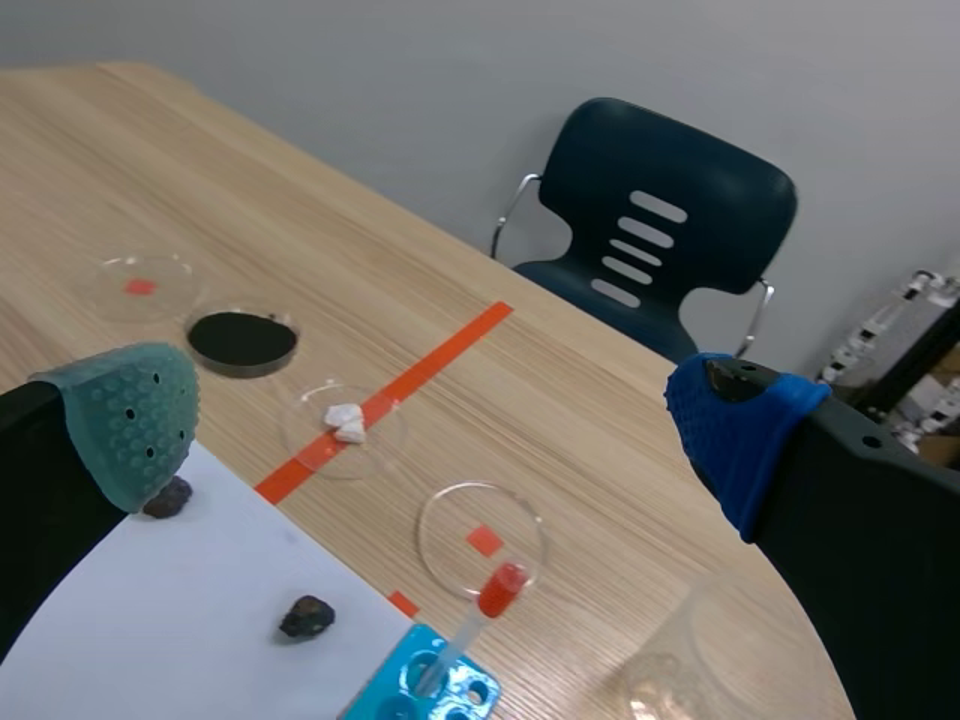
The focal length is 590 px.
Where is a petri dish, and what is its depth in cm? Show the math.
Position in the image: (474, 525)
Endpoints: (417, 540), (548, 540)
Span in pixels = 548 - 417 = 131 px
True span ≈ 9.3 cm
Depth = focal length * true span / span in pixels = 590 * 9.3 / 131 = 41.9 cm
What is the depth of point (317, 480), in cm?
40.2
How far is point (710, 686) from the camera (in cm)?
27.8
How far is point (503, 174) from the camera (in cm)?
124.7
